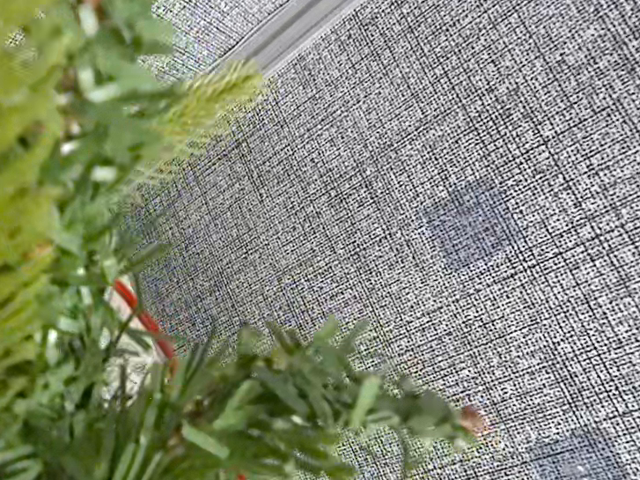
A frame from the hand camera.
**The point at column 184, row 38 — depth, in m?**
0.63m

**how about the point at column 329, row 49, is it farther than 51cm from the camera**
yes

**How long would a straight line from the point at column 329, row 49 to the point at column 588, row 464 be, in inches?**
18in

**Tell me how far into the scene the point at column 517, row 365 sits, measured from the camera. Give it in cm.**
63cm

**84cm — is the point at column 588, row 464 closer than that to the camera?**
yes

